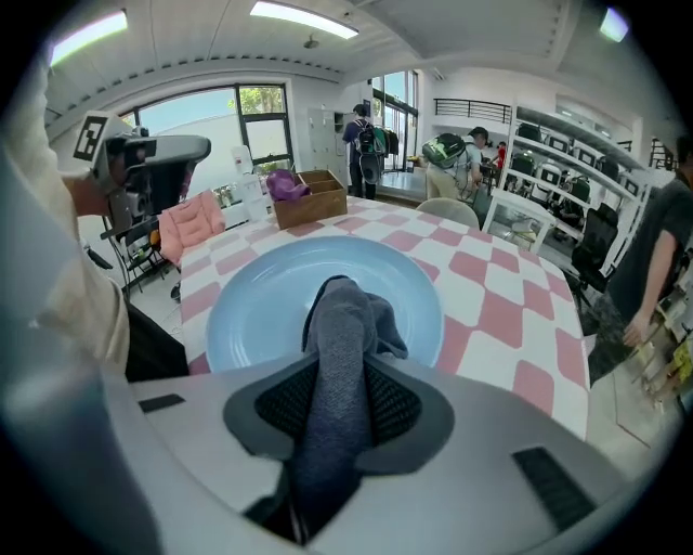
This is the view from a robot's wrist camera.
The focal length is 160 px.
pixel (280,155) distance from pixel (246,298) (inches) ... 148.7
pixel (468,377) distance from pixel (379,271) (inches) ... 6.5
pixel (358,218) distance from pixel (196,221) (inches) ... 73.4
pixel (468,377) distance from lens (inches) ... 4.6
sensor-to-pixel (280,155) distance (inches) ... 110.5
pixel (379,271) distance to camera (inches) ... 8.9
